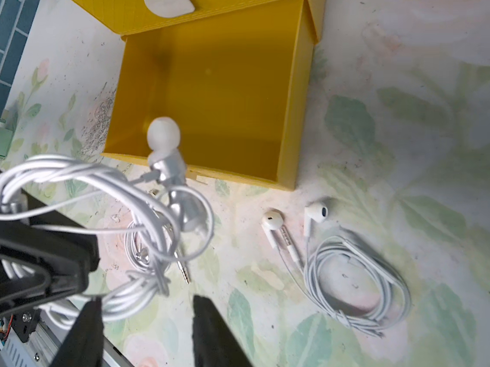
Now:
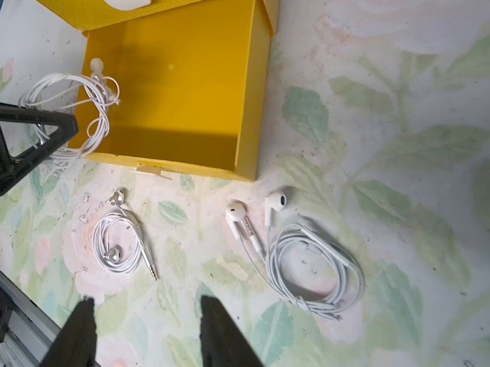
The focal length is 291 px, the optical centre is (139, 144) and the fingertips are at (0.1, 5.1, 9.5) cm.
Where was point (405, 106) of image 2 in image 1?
[462, 120]
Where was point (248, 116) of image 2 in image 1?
[290, 127]
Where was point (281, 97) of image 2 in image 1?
[324, 106]
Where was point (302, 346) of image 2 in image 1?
[341, 361]
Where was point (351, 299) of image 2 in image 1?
[396, 317]
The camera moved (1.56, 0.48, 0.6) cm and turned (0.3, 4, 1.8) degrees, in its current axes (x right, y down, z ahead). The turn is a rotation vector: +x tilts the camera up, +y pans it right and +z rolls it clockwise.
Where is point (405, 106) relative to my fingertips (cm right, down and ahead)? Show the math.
In image 1: (462, 120)
Lens distortion: small
With the camera's turn undone = (462, 120) rotated by (-0.3, -4, -1.8) degrees = (419, 114)
Parallax in x = 419 - 405 = 14 px
Pixels from centre = 419 - 139 = 280 px
Depth = (focal length * move right - pixels from centre * move ahead) / parallax = (291 * 1.56 - 280 * 0.6) / 14 = (453.96 - 168) / 14 = 285.96 / 14 = 20.4 cm
Right of the camera = (x - centre x) * depth / focal length = (405 - 139) * 20.4 / 291 = 18.6 cm
Down from the camera = (y - centre y) * depth / focal length = (106 - 144) * 20.4 / 291 = -2.7 cm
Offset = (right, down, depth) - fingertips = (18.6, -2.7, 20.4) - (0.1, 5.1, 9.5) = (18.5, -7.8, 10.9) cm
Is that point where the fingertips would close? no
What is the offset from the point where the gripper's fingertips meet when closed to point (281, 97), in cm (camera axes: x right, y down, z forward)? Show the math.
In image 1: (324, 106)
Lens distortion: small
With the camera's turn undone = (324, 106) rotated by (-0.3, -4, -1.8) degrees = (295, 104)
Parallax in x = 295 - 281 = 14 px
Pixels from centre = 295 - 139 = 156 px
Depth = (focal length * move right - pixels from centre * move ahead) / parallax = (291 * 1.56 - 156 * 0.6) / 14 = (453.96 - 93.6) / 14 = 360.36 / 14 = 25.7 cm
Right of the camera ≈ 12.6 cm
Down from the camera ≈ -3.9 cm
Offset = (right, down, depth) - fingertips = (12.6, -3.9, 25.7) - (0.1, 5.1, 9.5) = (12.5, -9.0, 16.2) cm
Is that point where the fingertips would close? no
